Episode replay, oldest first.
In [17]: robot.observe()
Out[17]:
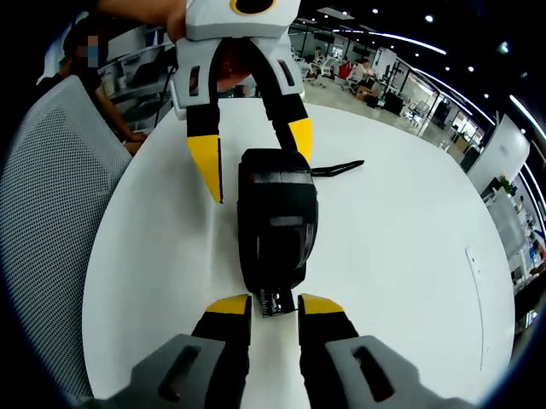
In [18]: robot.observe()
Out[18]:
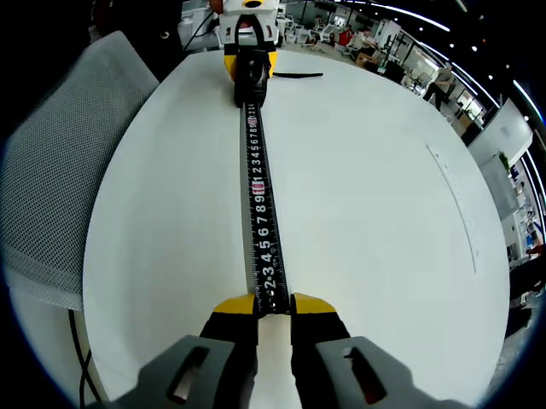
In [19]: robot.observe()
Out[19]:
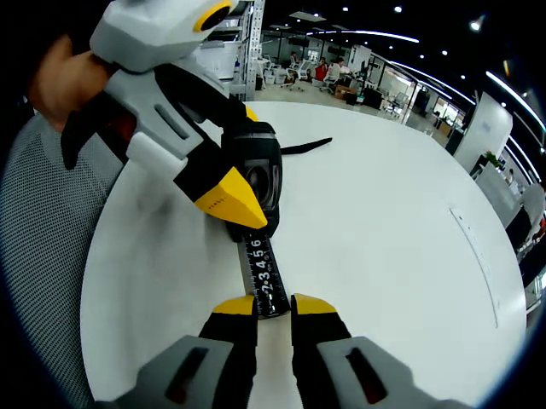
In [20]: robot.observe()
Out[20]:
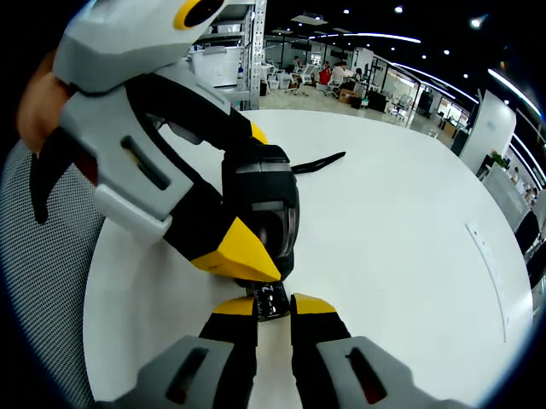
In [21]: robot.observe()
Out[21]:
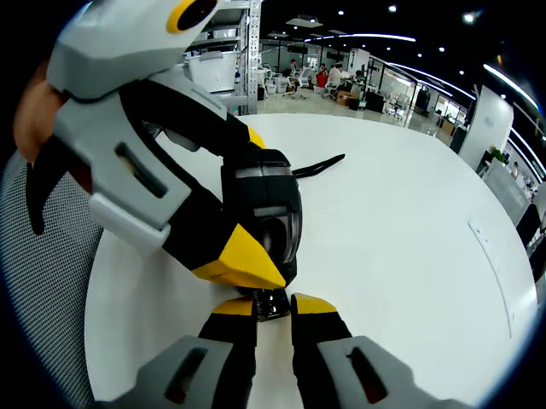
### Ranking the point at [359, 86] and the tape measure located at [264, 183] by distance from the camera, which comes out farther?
The point at [359, 86]

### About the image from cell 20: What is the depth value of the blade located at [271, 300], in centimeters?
About 10.9 cm

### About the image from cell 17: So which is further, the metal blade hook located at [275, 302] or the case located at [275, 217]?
The metal blade hook

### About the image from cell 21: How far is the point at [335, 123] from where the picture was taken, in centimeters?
About 40.5 cm

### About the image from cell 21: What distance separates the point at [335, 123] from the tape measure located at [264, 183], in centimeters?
About 40.0 cm

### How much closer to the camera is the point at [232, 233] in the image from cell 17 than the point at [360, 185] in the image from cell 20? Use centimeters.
7.0 cm

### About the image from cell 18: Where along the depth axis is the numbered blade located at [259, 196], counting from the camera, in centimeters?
About 15.1 cm

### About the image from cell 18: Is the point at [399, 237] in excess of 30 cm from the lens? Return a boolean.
False

